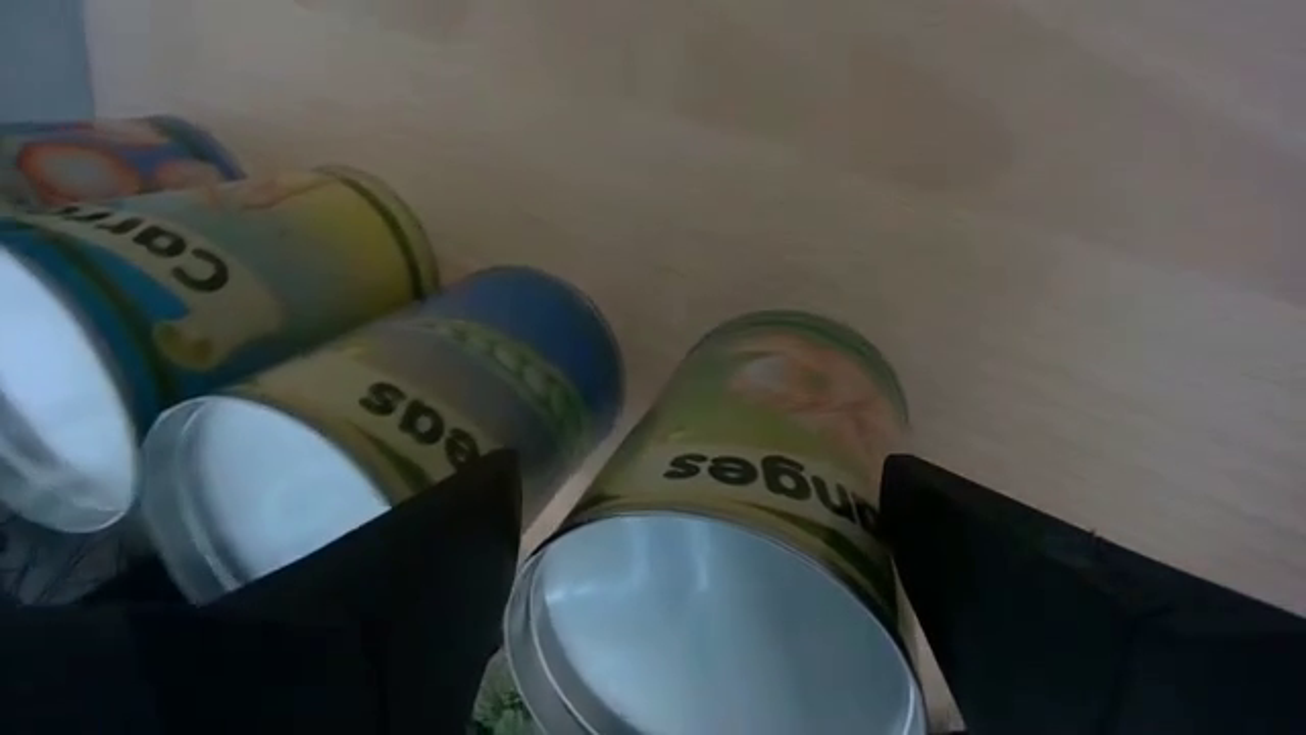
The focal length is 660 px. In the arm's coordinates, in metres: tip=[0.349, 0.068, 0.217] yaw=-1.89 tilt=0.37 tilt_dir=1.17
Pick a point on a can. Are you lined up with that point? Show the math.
Can: at (700, 621)
Going straight down, the gripper lands at: (718, 488)
Error right in the image: about 0.003 m
Error up in the image: about -0.010 m
Image right, in the arm's axes = (cos(yaw), sin(yaw)) = (cos(-1.89), sin(-1.89)) = (-0.314, -0.949)
Image up, in the arm's axes = (-sin(yaw), cos(yaw)) = (0.949, -0.314)
Move = error right * image right + error up * image up = 0.003 * (-0.314, -0.949) + (-0.010) * (0.949, -0.314) = (-0.010, 0.000) m
New position = tip + move = (0.349, 0.068) + (-0.010, 0.000) = (0.339, 0.068) m
Distance to move = sqrt((-0.010)^2 + 0.000^2) = 0.010 m
Lined up (within 0.02 m)? 0.010 < 0.02, so yes
